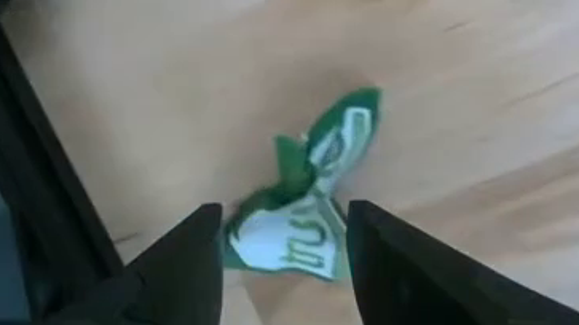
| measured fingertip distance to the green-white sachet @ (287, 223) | 1 centimeter |
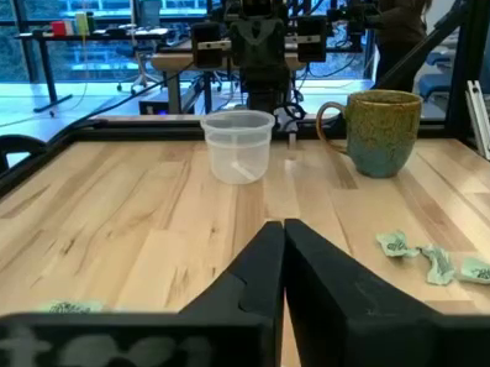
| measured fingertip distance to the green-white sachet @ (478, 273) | 34 centimeters |
